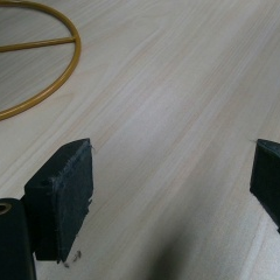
The distance between the lens and the spot at pixel x=123, y=40 is 23.2 cm.
The range from the camera to the spot at pixel x=82, y=82 is 20.1 cm.
The spot at pixel x=228, y=88 lies at a distance from the spot at pixel x=186, y=28 of about 8.5 cm.
Compared with the spot at pixel x=228, y=88, the spot at pixel x=0, y=29 is farther from the lens by 3.7 cm.
From the lens, the spot at pixel x=82, y=53 is about 22.1 cm away.
The distance from the camera to the spot at pixel x=186, y=28 is 24.5 cm.
Taking depth into account, the spot at pixel x=0, y=29 and the spot at pixel x=123, y=40 are 11.4 cm apart.
